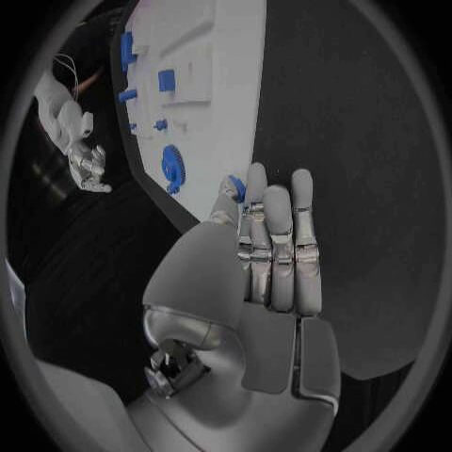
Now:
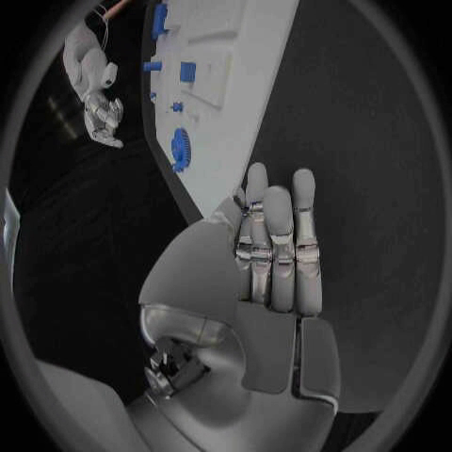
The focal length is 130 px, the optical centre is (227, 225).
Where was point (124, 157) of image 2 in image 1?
[117, 203]
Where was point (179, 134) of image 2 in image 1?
[168, 152]
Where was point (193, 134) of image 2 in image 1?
[183, 145]
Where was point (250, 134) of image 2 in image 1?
[249, 115]
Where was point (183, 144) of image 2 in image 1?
[174, 161]
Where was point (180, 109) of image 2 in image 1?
[164, 127]
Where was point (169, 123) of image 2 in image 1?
[156, 146]
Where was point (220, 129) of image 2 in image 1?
[213, 125]
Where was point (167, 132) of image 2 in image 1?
[154, 157]
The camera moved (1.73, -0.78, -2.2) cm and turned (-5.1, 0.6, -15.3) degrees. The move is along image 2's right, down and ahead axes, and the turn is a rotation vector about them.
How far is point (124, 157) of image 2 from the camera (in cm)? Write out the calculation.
In image 1: (117, 203)
Lens distortion: too large to triangulate
Depth ≈ 96.6 cm
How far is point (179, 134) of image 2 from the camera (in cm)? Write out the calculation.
In image 1: (168, 152)
Lens distortion: too large to triangulate
Depth ≈ 20.0 cm
